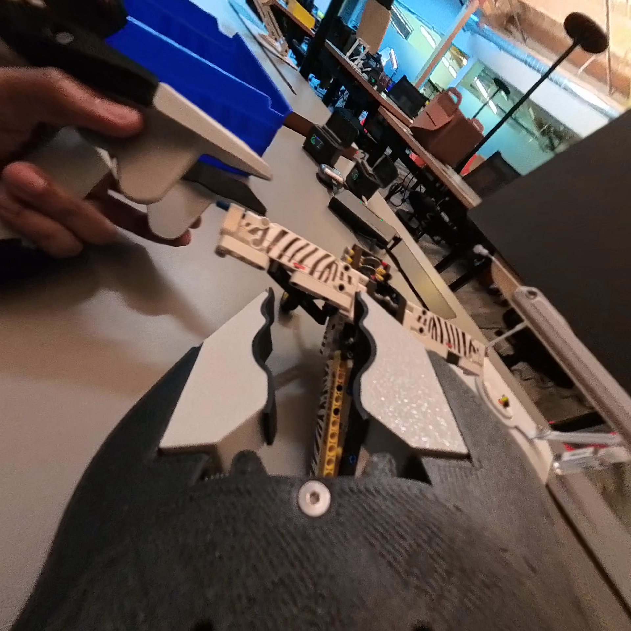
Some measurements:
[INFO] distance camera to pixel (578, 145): 0.31 metres
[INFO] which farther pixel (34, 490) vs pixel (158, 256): pixel (158, 256)
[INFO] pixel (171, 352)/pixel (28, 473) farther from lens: pixel (171, 352)
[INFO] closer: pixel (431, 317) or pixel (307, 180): pixel (431, 317)
